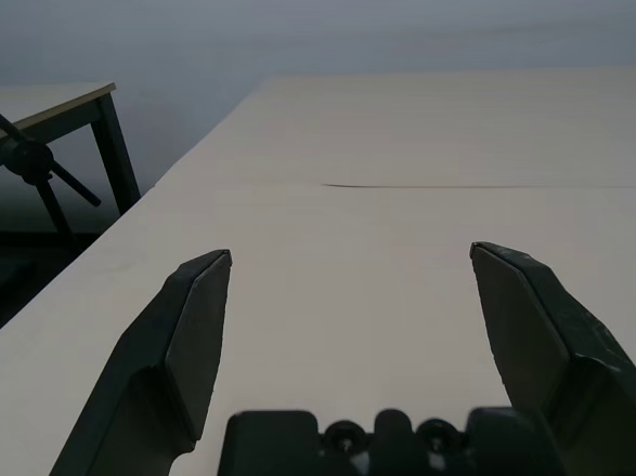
Query: How far does the camera sit from the spot at pixel (x=159, y=139)? A rough figure will do.
Result: 1305 millimeters
Query: Can you tell if the spot at pixel (x=325, y=372) is closer to the camera than the spot at pixel (x=104, y=129)?
Result: yes
Query: From where the camera is, is the spot at pixel (x=248, y=154) the more distant one compared to the spot at pixel (x=353, y=236)?
Result: yes
Query: Need depth of the spot at pixel (x=481, y=433) from the camera. A rough figure will do.
Result: 60 millimeters
Query: i need the depth for the spot at pixel (x=192, y=336)
A rough figure will do.
Result: 94 millimeters
Query: Now find how far the spot at pixel (x=353, y=236) is from the spot at pixel (x=481, y=433). A rough figure will do.
Result: 284 millimeters
